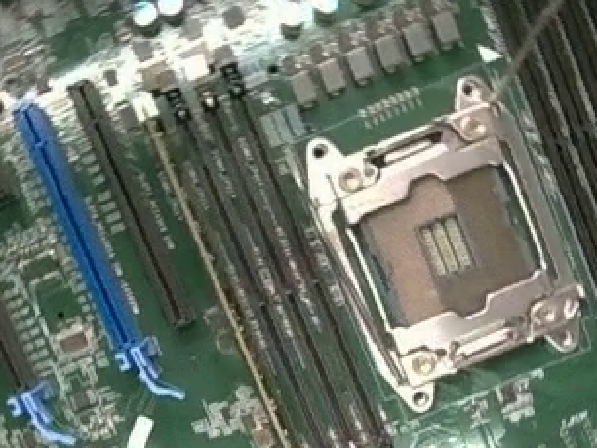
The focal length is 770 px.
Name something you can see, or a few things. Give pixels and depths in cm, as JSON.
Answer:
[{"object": "motherboard", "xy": [119, 341], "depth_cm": 26.1}, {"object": "socket", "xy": [447, 252], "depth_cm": 27.6}]

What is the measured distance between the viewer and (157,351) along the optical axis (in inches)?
10.63

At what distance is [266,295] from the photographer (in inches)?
10.62

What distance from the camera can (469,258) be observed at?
27.6cm

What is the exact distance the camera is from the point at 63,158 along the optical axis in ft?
0.879

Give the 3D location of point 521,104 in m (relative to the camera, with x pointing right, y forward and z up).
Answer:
(0.078, 0.281, 0.041)

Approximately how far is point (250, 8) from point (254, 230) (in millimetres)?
77

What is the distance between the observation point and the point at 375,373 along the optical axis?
0.275 m

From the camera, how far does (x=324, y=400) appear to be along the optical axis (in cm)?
27.0

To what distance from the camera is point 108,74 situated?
0.896 ft

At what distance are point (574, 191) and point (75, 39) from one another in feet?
0.597

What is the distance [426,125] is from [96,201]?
0.387ft

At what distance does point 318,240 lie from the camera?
274mm

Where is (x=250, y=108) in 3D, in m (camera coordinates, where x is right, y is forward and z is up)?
(-0.017, 0.270, 0.039)

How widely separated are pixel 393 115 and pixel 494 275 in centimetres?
6.7
